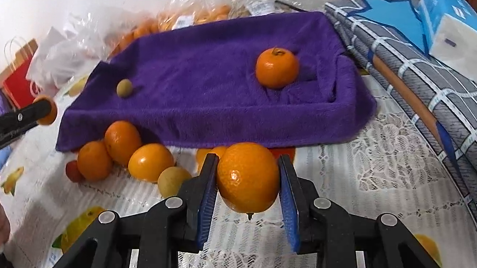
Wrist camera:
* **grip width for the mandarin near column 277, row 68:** 43 millimetres
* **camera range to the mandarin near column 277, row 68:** 208 millimetres
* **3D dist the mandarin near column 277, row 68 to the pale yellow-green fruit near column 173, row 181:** 134 millimetres
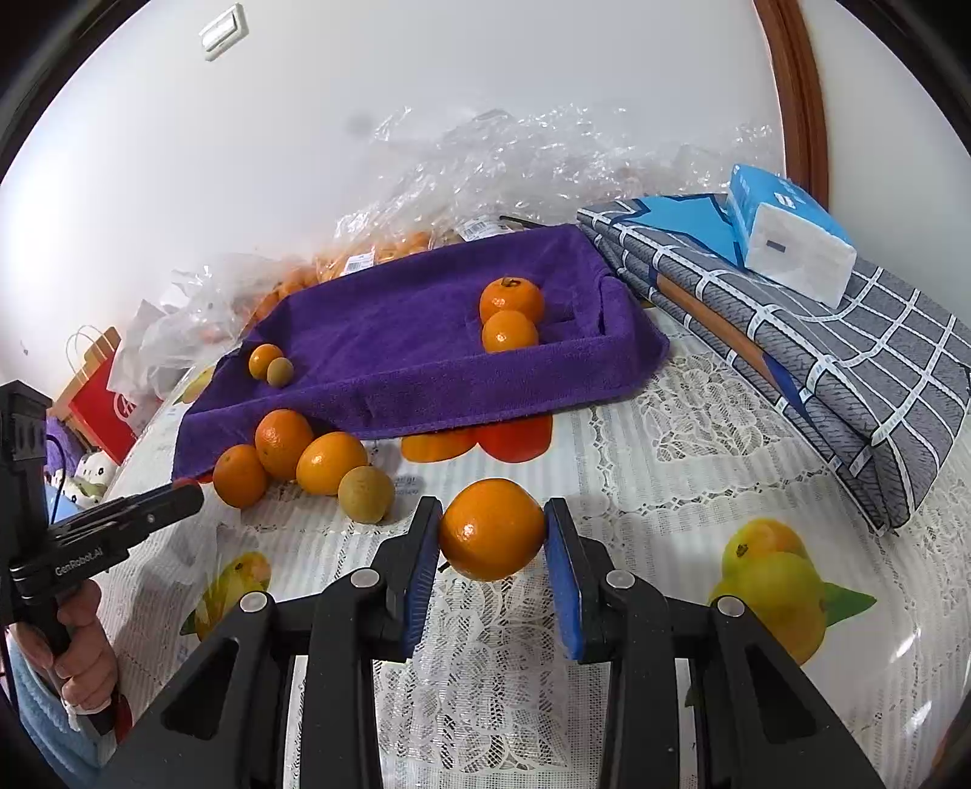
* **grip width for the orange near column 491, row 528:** 32 millimetres
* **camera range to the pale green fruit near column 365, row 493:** 159 millimetres
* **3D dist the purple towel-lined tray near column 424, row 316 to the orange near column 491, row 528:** 238 millimetres
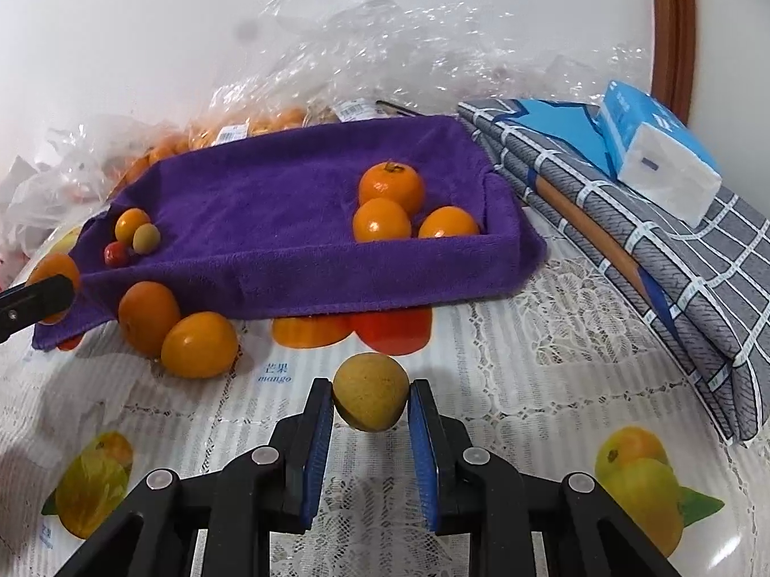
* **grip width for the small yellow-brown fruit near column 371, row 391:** 25 millimetres
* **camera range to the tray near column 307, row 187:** 281 millimetres
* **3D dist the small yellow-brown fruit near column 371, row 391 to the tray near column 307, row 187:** 222 millimetres
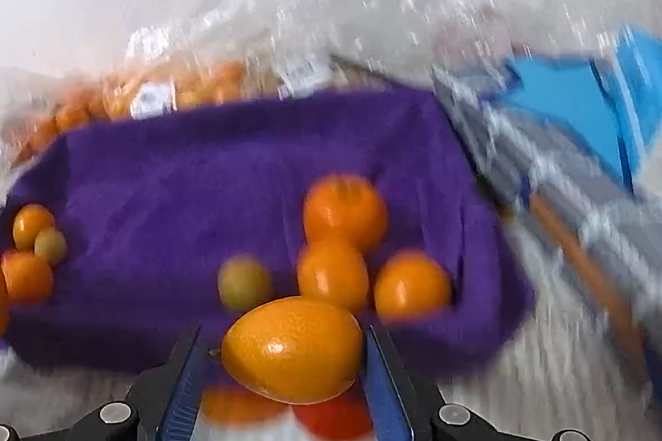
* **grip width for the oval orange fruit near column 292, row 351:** 38 millimetres
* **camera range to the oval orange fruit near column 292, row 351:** 103 millimetres
